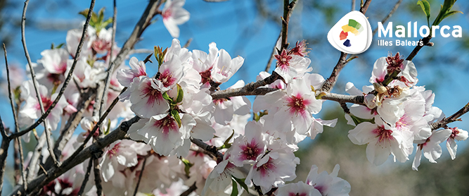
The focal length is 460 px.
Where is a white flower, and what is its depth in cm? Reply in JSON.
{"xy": [382, 141], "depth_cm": 28.3}
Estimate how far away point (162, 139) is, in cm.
26.8
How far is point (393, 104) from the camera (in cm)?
24.6
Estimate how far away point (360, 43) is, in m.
0.32
